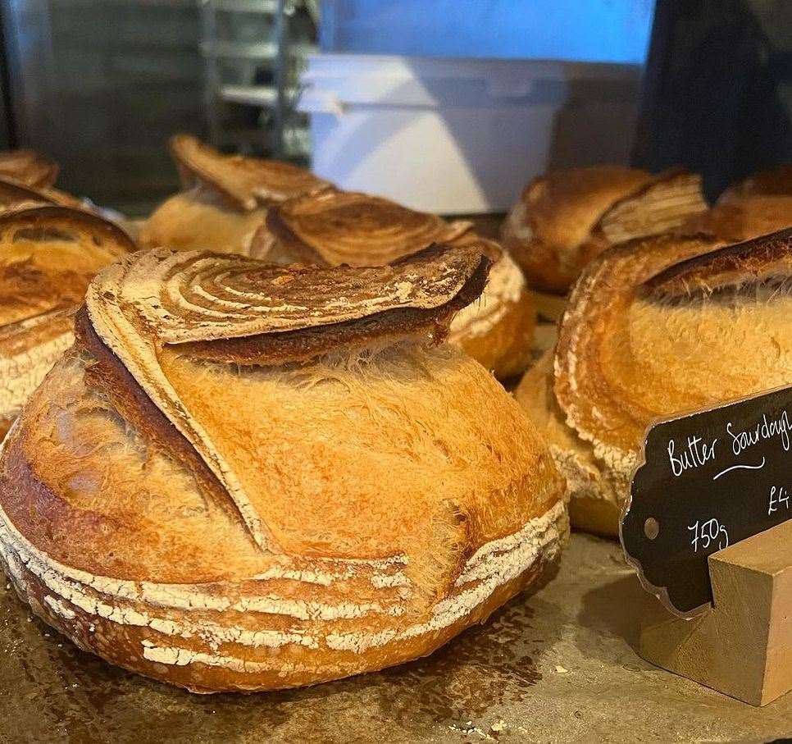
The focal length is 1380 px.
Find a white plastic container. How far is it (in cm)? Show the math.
Pixel: (462, 125)
Edges: (312, 128), (634, 118)
Size in the image = √((634 − 312)² + (128 − 118)²) = 322 px
Real size ≈ 56.0 cm
Distance = focal length × real size / size in the image = 1380 × 56.0 / 322 = 240.0 cm
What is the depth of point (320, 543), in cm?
139.7
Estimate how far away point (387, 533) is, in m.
1.412
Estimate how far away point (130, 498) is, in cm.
140.4
